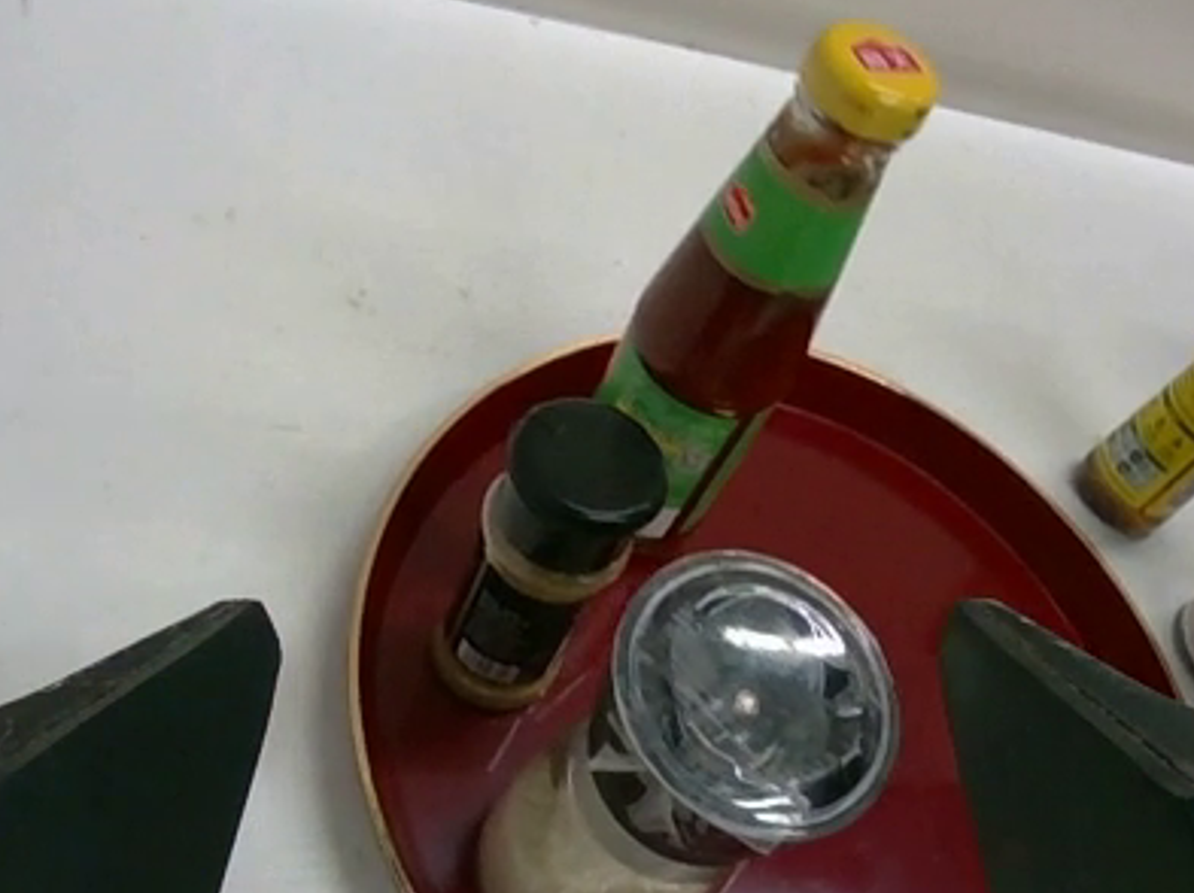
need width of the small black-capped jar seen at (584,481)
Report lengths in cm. 3.5 cm
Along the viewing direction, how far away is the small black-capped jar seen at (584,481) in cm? 28.8 cm
